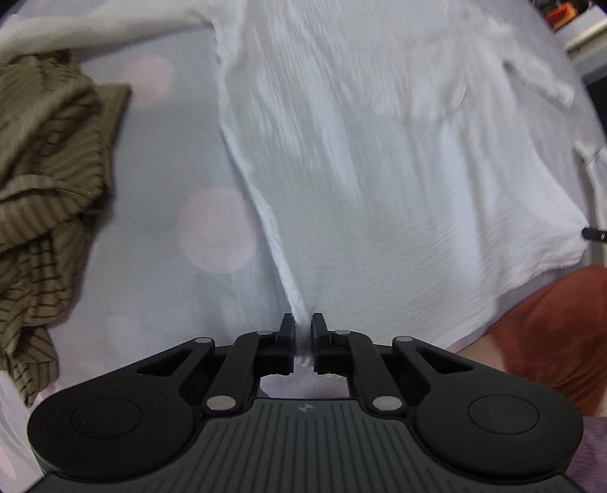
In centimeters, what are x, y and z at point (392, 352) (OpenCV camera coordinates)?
(3.1, 3.4, 9.3)

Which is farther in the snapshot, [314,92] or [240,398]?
[314,92]

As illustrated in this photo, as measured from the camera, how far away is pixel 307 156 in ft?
0.747

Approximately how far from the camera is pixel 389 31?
0.873 feet

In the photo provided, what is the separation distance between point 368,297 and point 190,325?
14.2 cm

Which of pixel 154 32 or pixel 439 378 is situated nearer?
pixel 439 378

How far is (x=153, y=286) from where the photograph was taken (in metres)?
0.194

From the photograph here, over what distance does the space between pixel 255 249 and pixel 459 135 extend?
0.845 feet

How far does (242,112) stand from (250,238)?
0.360ft

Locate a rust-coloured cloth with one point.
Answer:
(561, 334)

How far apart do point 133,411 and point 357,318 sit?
0.636 feet

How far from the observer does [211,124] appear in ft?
0.693

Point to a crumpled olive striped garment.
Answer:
[45, 170]

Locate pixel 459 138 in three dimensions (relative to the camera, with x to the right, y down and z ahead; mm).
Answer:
(175, -133, 270)

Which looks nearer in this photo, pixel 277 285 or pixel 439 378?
pixel 439 378

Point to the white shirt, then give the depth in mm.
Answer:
[379, 159], 245 mm

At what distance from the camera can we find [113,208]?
190 mm

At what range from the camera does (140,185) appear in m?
0.196

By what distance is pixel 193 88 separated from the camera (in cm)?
20.8

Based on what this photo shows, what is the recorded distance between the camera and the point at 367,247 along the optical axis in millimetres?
232

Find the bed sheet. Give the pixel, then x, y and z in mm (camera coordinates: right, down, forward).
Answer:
(151, 265), at (-117, 7, 195)
